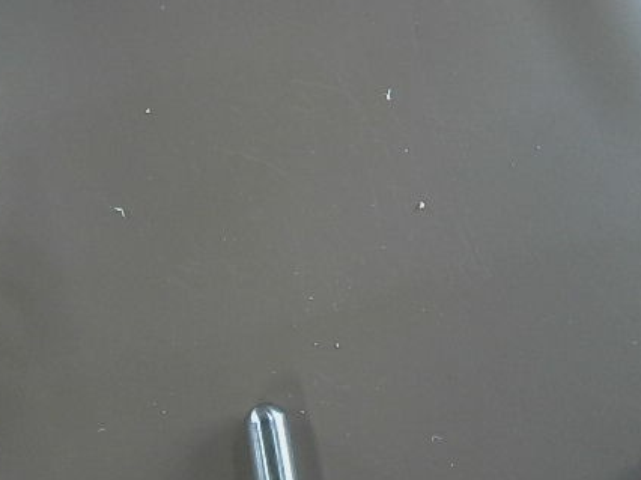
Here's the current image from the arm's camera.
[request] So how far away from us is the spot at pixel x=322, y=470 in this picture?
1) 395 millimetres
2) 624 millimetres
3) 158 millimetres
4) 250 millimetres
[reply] 1
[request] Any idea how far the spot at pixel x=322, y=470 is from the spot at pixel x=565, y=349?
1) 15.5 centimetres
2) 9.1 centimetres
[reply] 1
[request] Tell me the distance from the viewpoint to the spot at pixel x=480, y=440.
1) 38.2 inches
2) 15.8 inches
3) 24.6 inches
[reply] 2
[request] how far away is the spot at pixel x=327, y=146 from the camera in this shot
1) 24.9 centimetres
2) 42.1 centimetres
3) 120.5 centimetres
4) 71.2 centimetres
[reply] 2
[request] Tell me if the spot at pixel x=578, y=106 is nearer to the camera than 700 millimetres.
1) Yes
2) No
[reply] 1
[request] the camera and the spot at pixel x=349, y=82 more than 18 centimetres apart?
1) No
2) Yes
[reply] 2
